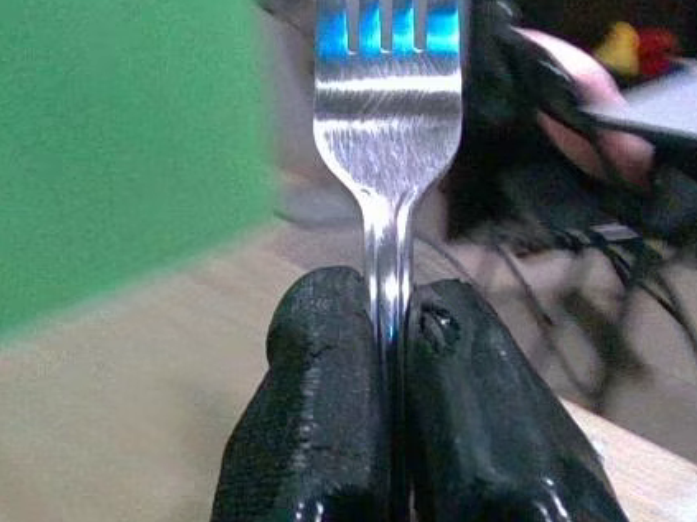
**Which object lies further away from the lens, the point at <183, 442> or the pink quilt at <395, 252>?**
I can't tell, because I don't see any pink quilt.

